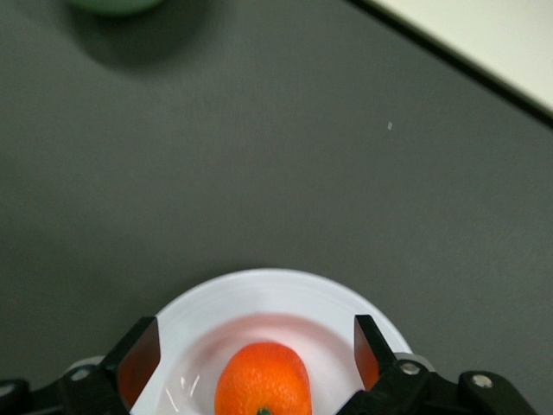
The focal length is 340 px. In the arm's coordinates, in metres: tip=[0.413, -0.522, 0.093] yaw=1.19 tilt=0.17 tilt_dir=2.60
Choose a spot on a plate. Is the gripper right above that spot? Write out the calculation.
Plate: pixel (300, 310)
Going straight down, the gripper lands at: (262, 307)
Gap right in the image ≈ 0.026 m
Gap up in the image ≈ -0.004 m
Image right, in the arm's axes = (cos(yaw), sin(yaw)) = (cos(1.19), sin(1.19)) = (0.372, 0.928)
Image up, in the arm's axes = (-sin(yaw), cos(yaw)) = (-0.928, 0.372)
Move = gap right × image right + gap up × image up = 0.026 × (0.372, 0.928) + (-0.004) × (-0.928, 0.372) = (0.013, 0.023) m
Target = tip + move = (0.413, -0.522) + (0.013, 0.023) = (0.426, -0.499) m
Distance to move = √(0.013² + 0.023²) = 0.026 m
Lined up (within 0.02 m)? 0.026 ≥ 0.02, so no
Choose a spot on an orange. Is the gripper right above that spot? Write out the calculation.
Orange: pixel (263, 380)
Going straight down, the gripper lands at: (262, 307)
Gap right in the image ≈ 0.001 m
Gap up in the image ≈ -0.035 m
Image right, in the arm's axes = (cos(yaw), sin(yaw)) = (cos(1.19), sin(1.19)) = (0.372, 0.928)
Image up, in the arm's axes = (-sin(yaw), cos(yaw)) = (-0.928, 0.372)
Move = gap right × image right + gap up × image up = 0.001 × (0.372, 0.928) + (-0.035) × (-0.928, 0.372) = (0.033, -0.012) m
Target = tip + move = (0.413, -0.522) + (0.033, -0.012) = (0.446, -0.534) m
Distance to move = √(0.033² + (-0.012)²) = 0.035 m
Lined up (within 0.02 m)? 0.035 ≥ 0.02, so no
